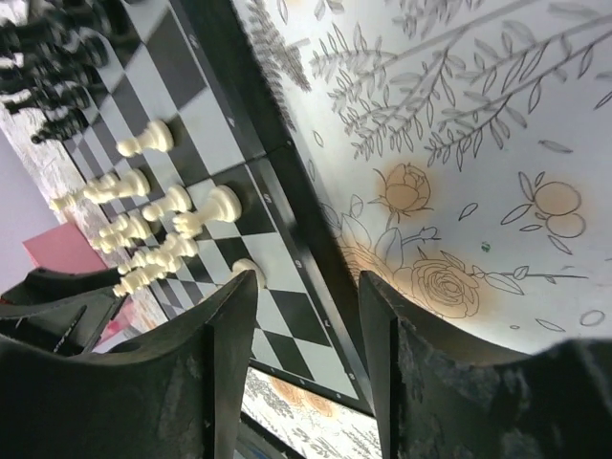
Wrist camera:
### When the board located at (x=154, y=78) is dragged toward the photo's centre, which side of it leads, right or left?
right

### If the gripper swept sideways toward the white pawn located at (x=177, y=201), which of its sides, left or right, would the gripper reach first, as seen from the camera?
right

